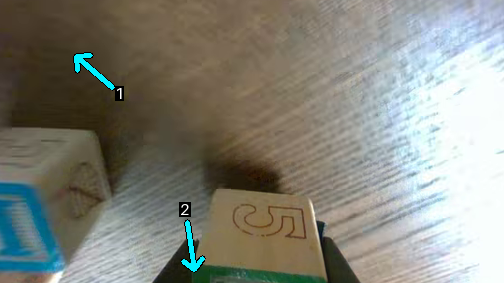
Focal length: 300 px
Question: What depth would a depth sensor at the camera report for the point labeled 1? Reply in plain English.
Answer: That's 83 mm.

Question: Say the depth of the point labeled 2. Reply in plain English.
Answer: It's roughly 68 mm from the lens.

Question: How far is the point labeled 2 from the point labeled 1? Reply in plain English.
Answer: Roughly 67 mm in a straight line.

